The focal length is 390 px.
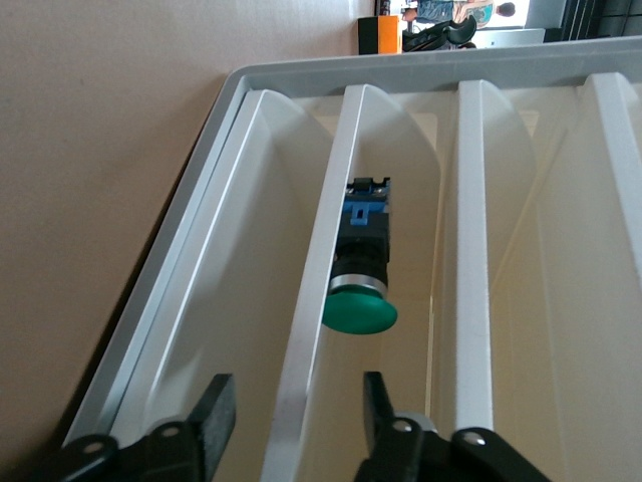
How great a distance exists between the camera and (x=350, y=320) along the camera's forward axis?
187 mm

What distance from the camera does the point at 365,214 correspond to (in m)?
0.199

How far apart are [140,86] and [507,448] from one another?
0.653 ft

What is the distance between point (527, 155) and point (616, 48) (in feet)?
0.226

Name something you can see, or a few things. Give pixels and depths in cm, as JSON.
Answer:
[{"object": "button", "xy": [360, 314], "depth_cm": 18.3}]

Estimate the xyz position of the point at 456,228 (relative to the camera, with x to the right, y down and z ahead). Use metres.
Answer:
(0.060, -0.008, 0.175)

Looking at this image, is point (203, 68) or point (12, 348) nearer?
point (12, 348)

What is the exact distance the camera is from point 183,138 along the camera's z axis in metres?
0.212

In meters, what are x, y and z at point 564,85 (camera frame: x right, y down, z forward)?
(0.137, -0.091, 0.221)

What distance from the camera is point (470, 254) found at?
166mm

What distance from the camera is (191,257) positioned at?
18.6cm

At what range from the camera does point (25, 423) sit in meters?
0.137

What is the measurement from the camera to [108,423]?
0.149 m

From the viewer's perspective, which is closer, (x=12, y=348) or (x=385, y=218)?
(x=12, y=348)

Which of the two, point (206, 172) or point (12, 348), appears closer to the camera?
point (12, 348)

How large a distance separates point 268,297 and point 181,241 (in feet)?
0.294

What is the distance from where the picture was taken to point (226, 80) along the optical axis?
0.247 meters

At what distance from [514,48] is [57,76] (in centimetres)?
22.1
